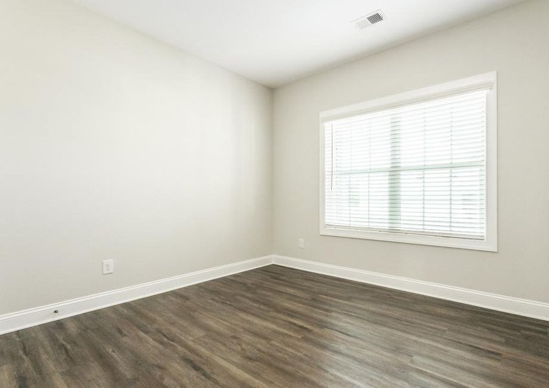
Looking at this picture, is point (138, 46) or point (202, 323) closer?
point (202, 323)

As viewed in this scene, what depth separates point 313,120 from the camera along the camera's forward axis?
13.7 ft

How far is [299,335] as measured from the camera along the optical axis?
2.18 m

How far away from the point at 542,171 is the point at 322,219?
7.64ft

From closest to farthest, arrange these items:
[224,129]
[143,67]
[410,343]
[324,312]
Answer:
[410,343], [324,312], [143,67], [224,129]

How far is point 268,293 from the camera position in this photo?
3.18 metres

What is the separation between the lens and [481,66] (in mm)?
2822

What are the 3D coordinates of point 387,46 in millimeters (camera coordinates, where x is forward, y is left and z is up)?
(3377, -1314, 1715)

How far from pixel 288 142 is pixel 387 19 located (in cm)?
207

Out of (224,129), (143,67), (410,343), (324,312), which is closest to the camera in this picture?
(410,343)

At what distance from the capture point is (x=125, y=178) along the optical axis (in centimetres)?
298

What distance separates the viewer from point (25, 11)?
238 centimetres

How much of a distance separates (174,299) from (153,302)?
8.1 inches

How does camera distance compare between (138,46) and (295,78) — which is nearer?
(138,46)

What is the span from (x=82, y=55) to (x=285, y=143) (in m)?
2.72

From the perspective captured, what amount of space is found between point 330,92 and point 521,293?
302 cm

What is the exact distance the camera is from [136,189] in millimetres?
3055

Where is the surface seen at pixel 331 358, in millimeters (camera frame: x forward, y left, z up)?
(1868, -365, -1057)

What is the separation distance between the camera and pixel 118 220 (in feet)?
9.55

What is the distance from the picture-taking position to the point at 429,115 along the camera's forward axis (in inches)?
125

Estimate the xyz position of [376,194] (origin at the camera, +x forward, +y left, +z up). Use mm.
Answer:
(3598, -1264, -12)

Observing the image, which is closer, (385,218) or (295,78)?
(385,218)

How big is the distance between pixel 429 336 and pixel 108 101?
348 centimetres
